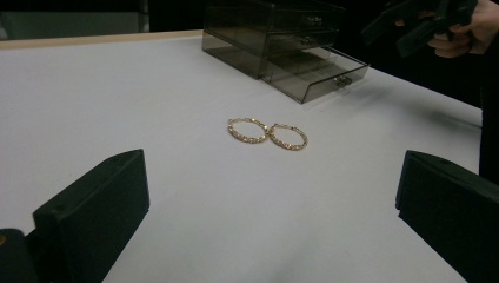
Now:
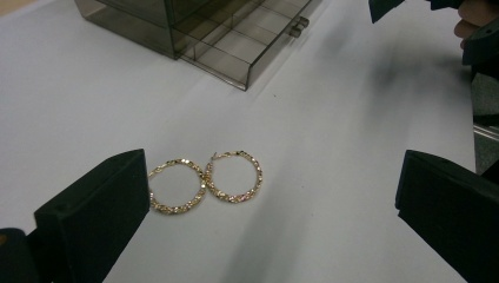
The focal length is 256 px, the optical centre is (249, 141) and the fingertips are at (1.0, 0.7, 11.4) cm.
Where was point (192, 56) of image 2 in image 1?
[268, 80]
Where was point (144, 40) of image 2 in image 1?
[239, 66]
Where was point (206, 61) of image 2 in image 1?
[278, 85]
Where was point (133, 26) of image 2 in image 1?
[236, 58]
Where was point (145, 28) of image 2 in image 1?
[243, 60]
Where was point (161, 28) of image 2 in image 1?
[256, 57]
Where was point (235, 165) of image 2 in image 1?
[290, 133]
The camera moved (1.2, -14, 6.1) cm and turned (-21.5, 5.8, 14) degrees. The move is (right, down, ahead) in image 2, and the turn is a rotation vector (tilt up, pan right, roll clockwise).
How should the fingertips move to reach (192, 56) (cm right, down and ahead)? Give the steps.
In image 1: (268, 80)
Lens distortion: small
Corrected for the turn = (268, 80) rotated by (21.5, -5.8, -14) degrees = (212, -37)
Shift in y = -37 - 56 = -93 px
Pixels from centre = -37 - 141 = -178 px
Depth = (focal length * move down - pixels from centre * move ahead) / shift = (256 * (-14) - (-178) * 6.1) / (-93) = (-3584 - (-1085.8)) / (-93) = -2498.2 / (-93) = 26.9 cm
Right of the camera = (x - centre x) * depth / focal length = (192 - 249) * 26.9 / 256 = -6.0 cm
Down from the camera = (y - centre y) * depth / focal length = (56 - 141) * 26.9 / 256 = -8.9 cm
From the fingertips = (right, down, depth) - fingertips = (-6.0, -8.9, 26.9) - (1.0, 0.7, 11.4) = (-7.0, -9.6, 15.5) cm
Between the fingers? no
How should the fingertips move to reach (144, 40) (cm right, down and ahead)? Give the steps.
In image 1: (239, 66)
Lens distortion: small
Corrected for the turn = (239, 66) rotated by (21.5, -5.8, -14) degrees = (172, -49)
Shift in y = -49 - 40 = -89 px
Pixels from centre = -49 - 141 = -190 px
Depth = (focal length * move down - pixels from centre * move ahead) / shift = (256 * (-14) - (-190) * 6.1) / (-89) = (-3584 - (-1159)) / (-89) = -2425 / (-89) = 27.2 cm
Right of the camera ≈ -11.3 cm
Down from the camera ≈ -10.8 cm
From the fingertips = (right, down, depth) - fingertips = (-11.3, -10.8, 27.2) - (1.0, 0.7, 11.4) = (-12.3, -11.5, 15.8) cm
Between the fingers? no
